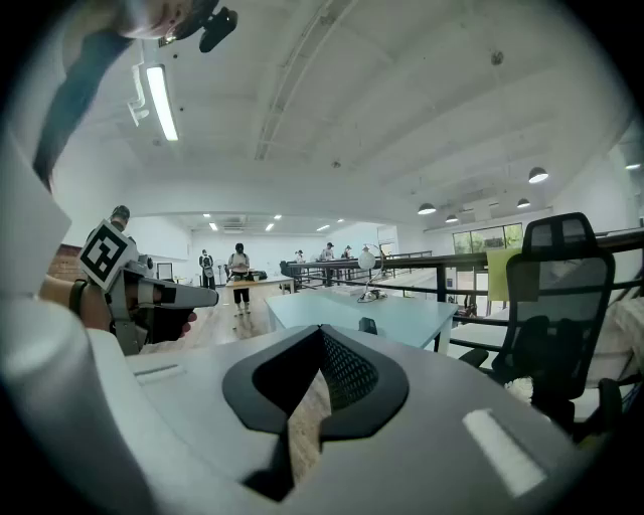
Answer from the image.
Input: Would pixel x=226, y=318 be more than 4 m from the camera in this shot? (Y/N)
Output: N
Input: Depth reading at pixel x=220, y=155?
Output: approx. 2.53 m
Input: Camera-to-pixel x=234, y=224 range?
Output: approx. 5.65 m
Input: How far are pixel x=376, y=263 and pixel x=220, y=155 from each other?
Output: approx. 3.64 m
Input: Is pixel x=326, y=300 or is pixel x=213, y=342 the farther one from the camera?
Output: pixel x=213, y=342
